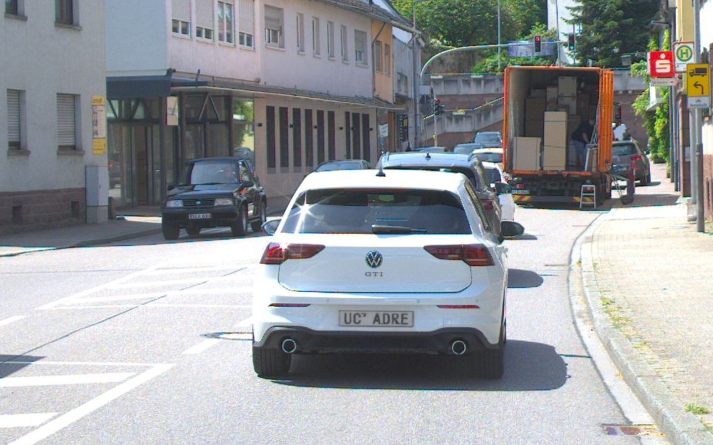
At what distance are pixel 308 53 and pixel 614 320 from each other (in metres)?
53.2

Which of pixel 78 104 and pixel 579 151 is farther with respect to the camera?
pixel 579 151

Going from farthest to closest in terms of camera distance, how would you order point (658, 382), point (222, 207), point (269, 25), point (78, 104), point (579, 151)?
point (269, 25) → point (579, 151) → point (78, 104) → point (222, 207) → point (658, 382)

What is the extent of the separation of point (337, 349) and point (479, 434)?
8.05 feet

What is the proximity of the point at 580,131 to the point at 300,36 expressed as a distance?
15.5 meters

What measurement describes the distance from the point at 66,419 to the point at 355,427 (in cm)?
168

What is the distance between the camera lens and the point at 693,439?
11158 mm

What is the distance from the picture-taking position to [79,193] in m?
49.3

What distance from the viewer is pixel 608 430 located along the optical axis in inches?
483

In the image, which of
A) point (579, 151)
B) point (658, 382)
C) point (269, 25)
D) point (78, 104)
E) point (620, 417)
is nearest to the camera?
point (620, 417)

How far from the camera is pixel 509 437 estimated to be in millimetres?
11831

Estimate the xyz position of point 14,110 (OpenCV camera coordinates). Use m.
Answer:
(-7.18, -2.35, 45.41)

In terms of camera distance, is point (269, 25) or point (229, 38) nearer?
point (229, 38)

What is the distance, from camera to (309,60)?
72.1 m

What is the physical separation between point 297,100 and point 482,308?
5633 cm

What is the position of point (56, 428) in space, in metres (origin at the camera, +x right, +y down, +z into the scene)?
(-1.67, 1.14, 12.09)

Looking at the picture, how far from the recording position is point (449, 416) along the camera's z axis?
12.8m

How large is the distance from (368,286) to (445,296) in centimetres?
51

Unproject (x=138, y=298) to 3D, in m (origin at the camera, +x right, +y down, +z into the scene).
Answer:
(-2.37, 0.82, 23.58)

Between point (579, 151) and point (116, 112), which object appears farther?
point (579, 151)

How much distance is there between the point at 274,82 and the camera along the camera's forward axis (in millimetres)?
66941

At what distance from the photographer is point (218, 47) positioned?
198ft

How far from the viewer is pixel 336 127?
77201 millimetres
